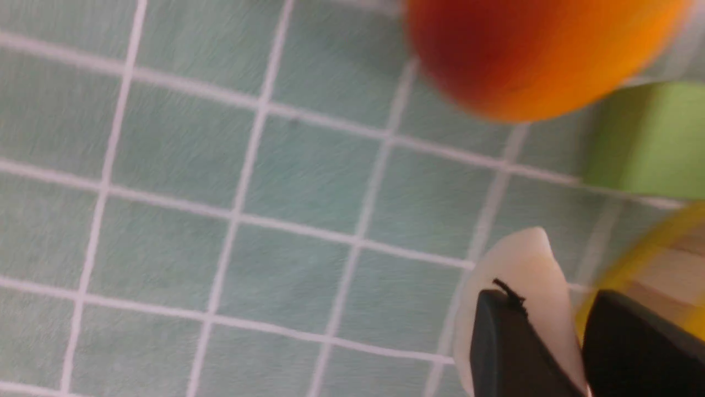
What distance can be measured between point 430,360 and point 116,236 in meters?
0.137

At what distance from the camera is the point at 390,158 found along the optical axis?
19.5 cm

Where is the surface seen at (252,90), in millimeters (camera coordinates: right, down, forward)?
(-39, -43, 186)

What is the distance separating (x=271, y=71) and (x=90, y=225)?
0.298 feet

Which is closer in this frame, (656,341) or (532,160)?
(656,341)

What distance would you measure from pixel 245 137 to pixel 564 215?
0.133m

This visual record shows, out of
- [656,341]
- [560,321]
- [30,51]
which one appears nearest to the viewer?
[656,341]

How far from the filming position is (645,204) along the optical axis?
208 millimetres

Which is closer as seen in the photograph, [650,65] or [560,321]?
[560,321]

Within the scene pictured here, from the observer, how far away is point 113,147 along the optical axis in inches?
7.36

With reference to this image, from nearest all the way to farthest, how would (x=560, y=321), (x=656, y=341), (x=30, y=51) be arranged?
(x=656, y=341)
(x=560, y=321)
(x=30, y=51)

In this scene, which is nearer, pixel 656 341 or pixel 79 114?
pixel 656 341

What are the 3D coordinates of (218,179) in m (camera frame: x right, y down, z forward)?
(-0.053, -0.010, 0.192)

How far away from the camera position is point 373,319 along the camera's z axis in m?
0.206

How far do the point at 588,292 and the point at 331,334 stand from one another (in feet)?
0.361

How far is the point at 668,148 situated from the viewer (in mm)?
169

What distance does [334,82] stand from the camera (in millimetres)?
188

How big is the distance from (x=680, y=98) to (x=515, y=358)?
127mm

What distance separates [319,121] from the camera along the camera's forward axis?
19.0cm

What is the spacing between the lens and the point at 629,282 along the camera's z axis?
20.0cm

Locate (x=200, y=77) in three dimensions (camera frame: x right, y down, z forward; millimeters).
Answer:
(-57, -47, 184)

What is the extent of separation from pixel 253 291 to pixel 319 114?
75mm

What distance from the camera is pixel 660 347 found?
0.092 meters
